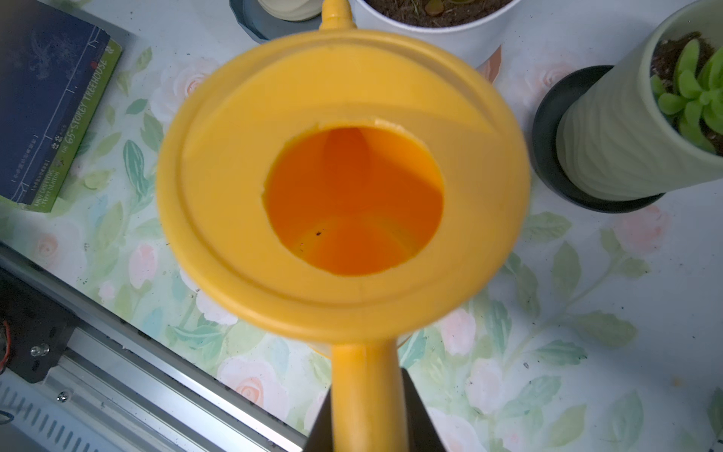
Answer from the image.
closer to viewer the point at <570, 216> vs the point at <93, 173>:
point at <570, 216>
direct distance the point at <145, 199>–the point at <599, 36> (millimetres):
503
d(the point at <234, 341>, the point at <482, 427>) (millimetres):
247
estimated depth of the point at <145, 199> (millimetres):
278
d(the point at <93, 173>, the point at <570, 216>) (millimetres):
507
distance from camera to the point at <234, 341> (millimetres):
256
